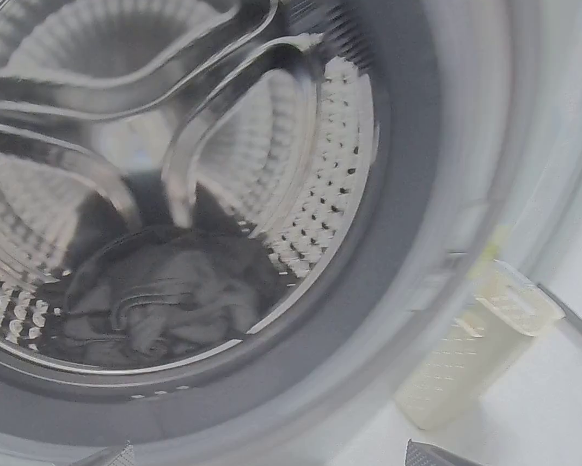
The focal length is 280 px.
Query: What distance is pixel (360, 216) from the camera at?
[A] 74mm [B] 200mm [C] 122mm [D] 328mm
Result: [B] 200mm
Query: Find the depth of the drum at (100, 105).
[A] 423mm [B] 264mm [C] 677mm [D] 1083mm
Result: [B] 264mm
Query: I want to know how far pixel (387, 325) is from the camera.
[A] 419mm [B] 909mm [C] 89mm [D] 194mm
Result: [D] 194mm
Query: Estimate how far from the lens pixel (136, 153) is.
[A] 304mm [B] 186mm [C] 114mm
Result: [A] 304mm
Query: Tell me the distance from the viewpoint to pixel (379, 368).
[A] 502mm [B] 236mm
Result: [B] 236mm
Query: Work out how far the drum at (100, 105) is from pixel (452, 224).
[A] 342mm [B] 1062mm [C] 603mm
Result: [A] 342mm
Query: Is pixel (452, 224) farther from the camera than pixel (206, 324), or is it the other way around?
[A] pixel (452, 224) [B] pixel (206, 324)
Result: [B] pixel (206, 324)
